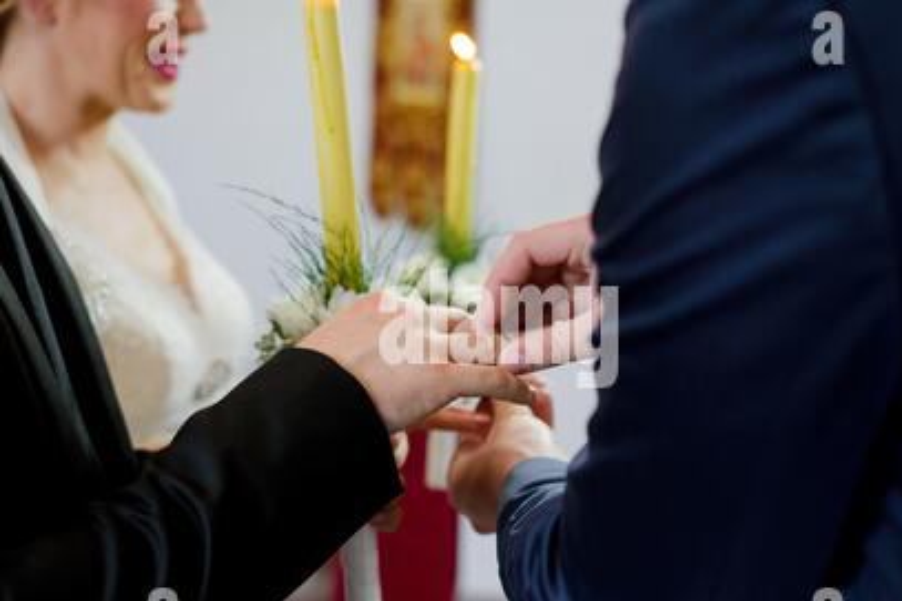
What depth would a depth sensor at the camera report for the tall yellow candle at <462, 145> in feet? 7 ft
